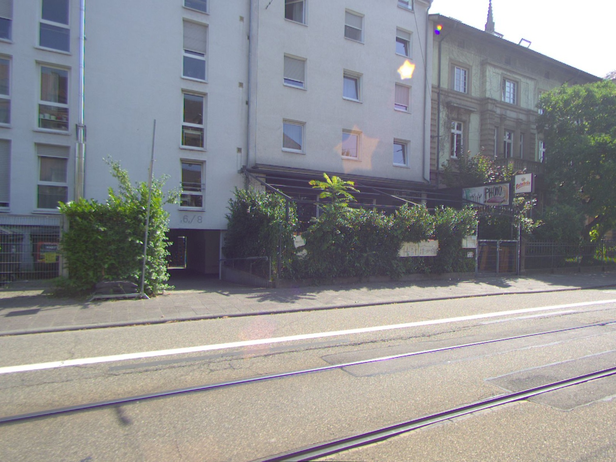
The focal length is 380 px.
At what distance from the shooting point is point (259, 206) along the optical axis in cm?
1144

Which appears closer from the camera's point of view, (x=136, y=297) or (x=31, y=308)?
(x=31, y=308)

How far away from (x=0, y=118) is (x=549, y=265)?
73.1 ft

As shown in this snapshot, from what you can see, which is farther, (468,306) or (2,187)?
(2,187)

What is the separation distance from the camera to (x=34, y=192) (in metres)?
13.6

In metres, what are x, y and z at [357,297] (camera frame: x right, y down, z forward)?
(1.29, 1.65, 9.72)

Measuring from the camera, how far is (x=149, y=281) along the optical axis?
9.48 m

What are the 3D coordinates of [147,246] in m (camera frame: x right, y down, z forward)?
(-3.97, 0.37, 9.56)

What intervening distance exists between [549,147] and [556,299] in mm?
14373

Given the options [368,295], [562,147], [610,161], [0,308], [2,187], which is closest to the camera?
[0,308]

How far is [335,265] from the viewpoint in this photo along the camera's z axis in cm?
1167

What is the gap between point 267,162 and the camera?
17.0 m

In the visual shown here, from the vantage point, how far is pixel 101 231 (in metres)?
9.10

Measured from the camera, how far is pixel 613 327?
6317 mm

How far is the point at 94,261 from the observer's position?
29.4ft

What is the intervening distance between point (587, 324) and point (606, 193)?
13.8 m

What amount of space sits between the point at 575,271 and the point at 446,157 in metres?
8.99

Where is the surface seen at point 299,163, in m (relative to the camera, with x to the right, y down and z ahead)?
(-0.37, -3.01, 17.68)

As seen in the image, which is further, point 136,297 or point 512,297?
point 512,297

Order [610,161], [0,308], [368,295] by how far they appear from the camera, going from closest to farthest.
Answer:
[0,308] < [368,295] < [610,161]

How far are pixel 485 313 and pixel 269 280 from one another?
592 centimetres

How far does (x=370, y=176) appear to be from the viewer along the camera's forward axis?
1864cm

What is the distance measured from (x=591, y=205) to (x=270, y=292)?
16.7 m
